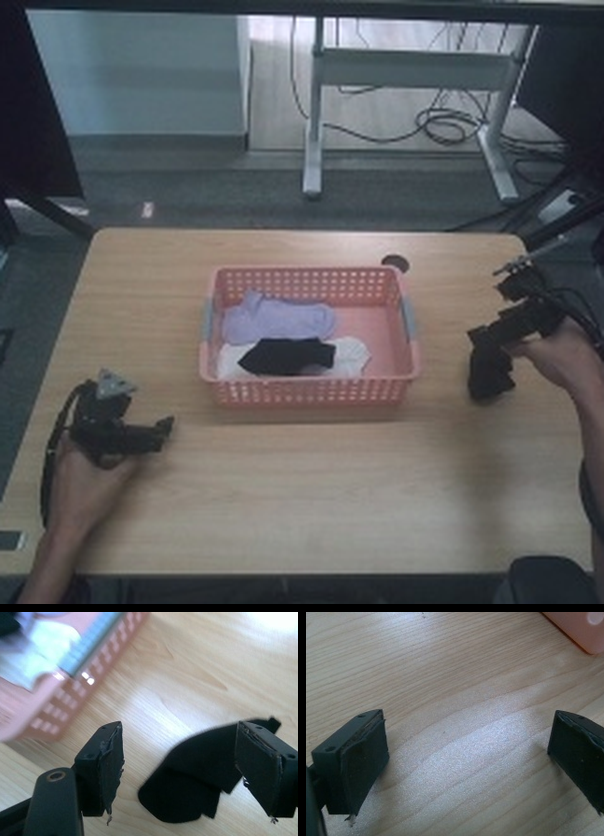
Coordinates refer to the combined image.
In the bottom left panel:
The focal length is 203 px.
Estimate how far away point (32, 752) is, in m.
0.21
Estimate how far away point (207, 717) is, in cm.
22.3
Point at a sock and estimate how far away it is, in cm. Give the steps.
Location: (187, 784)
Opposite edges: (172, 750), (221, 790)
Apparent size = sqrt((221 - 172)^2 + (790 - 750)^2) = 63 px
True size ≈ 6.4 cm
Distance from the camera = focal length * true size / apparent size = 203 * 6.4 / 63 = 20.6 cm
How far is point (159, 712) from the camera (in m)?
0.22
